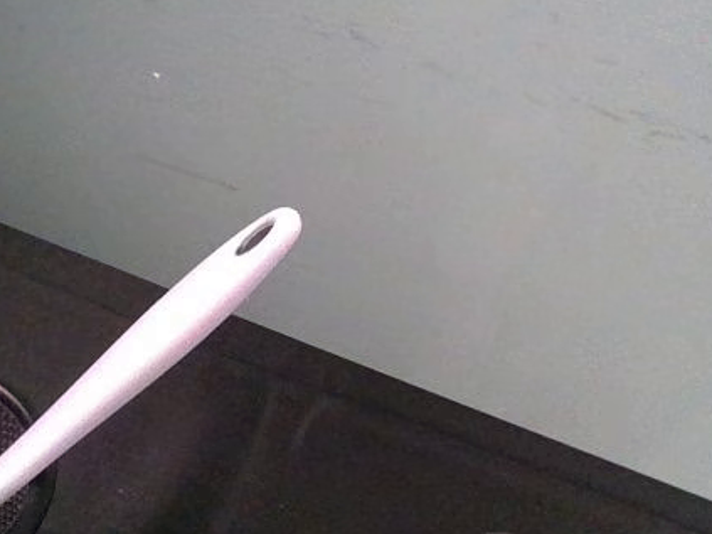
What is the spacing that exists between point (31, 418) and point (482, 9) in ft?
1.727

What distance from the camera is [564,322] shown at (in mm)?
687

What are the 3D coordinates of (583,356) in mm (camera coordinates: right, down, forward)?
(233, 93, 698)

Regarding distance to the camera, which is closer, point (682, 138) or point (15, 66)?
point (682, 138)

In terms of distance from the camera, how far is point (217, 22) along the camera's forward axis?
2.088 ft

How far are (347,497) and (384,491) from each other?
2.0cm

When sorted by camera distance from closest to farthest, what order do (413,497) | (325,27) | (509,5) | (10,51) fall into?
(413,497) < (509,5) < (325,27) < (10,51)

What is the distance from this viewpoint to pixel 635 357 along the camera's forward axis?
686 mm

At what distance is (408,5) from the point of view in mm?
596

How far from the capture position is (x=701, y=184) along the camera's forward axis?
23.75 inches

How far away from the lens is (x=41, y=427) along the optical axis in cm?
14.5

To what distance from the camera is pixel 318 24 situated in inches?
24.33

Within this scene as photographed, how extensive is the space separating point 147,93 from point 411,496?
523mm

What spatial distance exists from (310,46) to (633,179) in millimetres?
316

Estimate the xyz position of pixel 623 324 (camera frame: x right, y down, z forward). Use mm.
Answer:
(263, 58, 673)

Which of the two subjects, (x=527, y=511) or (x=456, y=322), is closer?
(x=527, y=511)

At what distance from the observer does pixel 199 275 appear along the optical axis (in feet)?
0.469

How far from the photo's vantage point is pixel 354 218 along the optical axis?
2.259 ft

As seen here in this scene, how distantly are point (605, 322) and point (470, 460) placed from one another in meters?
0.378

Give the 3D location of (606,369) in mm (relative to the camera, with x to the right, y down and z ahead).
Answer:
(258, 107, 699)

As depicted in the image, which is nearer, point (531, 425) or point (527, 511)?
point (527, 511)

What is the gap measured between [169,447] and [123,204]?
49.6cm

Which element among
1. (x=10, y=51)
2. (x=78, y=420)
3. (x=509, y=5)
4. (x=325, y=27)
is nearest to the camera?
(x=78, y=420)
